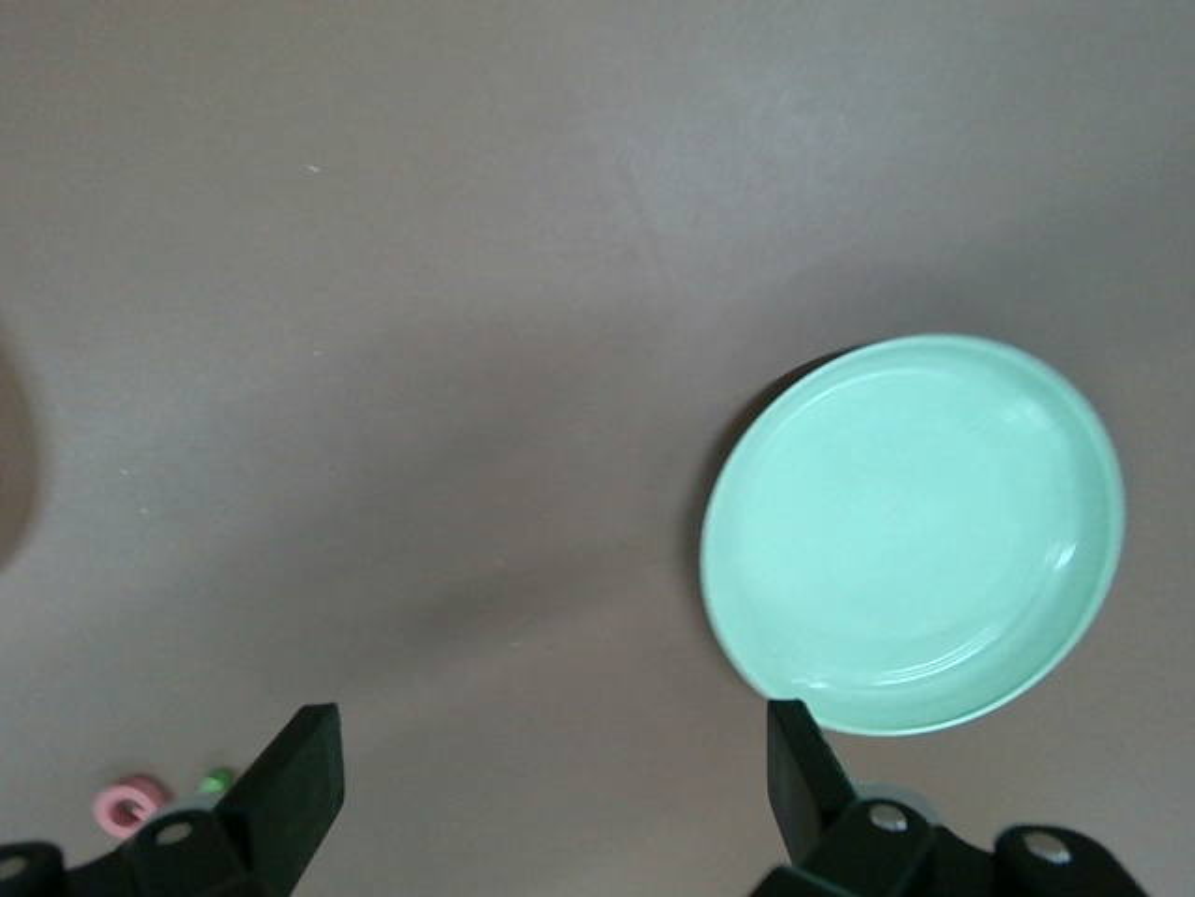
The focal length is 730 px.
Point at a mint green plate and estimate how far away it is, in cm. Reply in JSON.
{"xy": [910, 537], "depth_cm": 36.1}
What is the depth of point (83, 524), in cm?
35.0
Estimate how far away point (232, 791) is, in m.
0.116
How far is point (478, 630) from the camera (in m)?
0.369
